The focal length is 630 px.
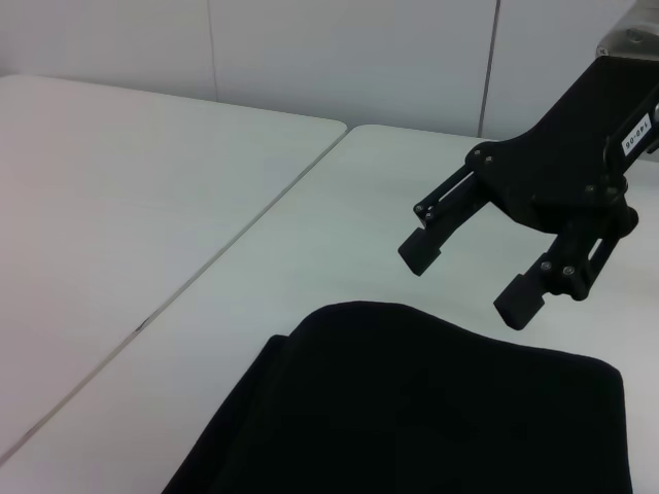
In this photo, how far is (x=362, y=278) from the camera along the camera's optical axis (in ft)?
1.752

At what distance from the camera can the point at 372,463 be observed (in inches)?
13.91

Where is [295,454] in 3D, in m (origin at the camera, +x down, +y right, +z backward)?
(0.116, -0.016, -0.358)

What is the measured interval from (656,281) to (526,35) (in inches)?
14.21

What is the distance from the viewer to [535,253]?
56.9 cm

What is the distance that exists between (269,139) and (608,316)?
46.6cm

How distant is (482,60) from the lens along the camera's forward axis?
78.5 cm

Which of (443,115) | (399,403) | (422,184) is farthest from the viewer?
(443,115)

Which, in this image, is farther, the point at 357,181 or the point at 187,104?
the point at 187,104

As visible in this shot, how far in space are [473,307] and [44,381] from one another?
0.318 m

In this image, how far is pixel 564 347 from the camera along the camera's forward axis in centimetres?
46.1

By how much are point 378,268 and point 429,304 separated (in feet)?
0.209

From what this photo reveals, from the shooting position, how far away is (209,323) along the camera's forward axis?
1.574 feet

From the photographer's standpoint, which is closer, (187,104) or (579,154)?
(579,154)

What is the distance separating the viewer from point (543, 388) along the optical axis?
0.390 metres

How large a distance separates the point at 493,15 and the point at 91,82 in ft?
2.010

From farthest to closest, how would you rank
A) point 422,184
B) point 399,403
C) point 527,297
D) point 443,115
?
point 443,115 → point 422,184 → point 399,403 → point 527,297

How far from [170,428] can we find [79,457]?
5.3cm

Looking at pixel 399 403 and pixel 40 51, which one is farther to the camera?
pixel 40 51

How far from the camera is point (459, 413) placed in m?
0.379

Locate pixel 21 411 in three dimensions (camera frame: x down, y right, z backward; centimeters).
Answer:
(10.2, -19.1, -40.0)

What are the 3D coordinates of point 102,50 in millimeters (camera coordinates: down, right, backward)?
(-302, -332, -954)

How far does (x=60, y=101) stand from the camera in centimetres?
90.6
